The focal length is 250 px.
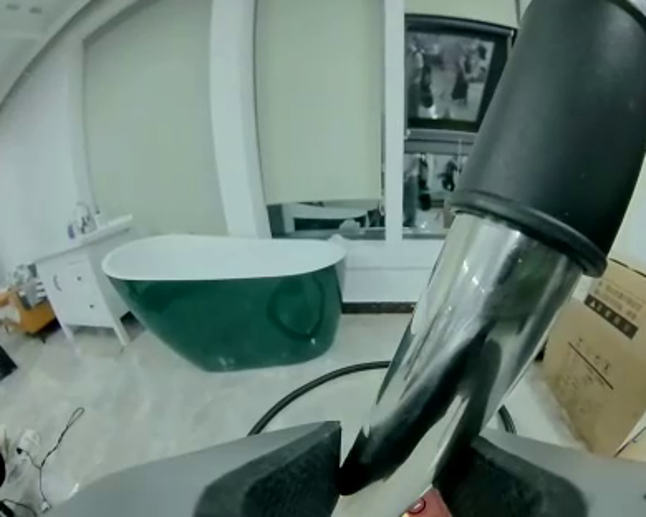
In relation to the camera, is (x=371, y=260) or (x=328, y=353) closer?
(x=328, y=353)

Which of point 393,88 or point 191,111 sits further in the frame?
point 191,111

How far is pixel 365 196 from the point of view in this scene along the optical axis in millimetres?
1553

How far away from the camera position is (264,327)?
1113 millimetres

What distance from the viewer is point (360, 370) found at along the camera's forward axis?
3.631ft

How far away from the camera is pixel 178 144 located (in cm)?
164.2

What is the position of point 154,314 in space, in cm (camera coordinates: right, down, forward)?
(-75.9, 22.0, 105.5)

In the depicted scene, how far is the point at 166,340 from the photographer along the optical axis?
45.00 inches

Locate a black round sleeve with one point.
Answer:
(575, 96)

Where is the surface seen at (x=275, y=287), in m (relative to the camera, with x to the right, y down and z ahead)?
(-0.194, 0.115, 1.036)

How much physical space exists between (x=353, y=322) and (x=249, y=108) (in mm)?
1449

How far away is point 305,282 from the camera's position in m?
1.07

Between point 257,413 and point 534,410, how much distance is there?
1190 mm

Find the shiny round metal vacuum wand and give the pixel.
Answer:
[476, 320]

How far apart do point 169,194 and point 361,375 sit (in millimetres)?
1769

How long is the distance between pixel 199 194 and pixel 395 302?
4.920 ft

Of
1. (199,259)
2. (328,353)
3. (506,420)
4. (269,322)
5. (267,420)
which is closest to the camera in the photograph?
(506,420)

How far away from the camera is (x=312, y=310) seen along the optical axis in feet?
3.75

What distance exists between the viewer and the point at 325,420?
2.902 feet
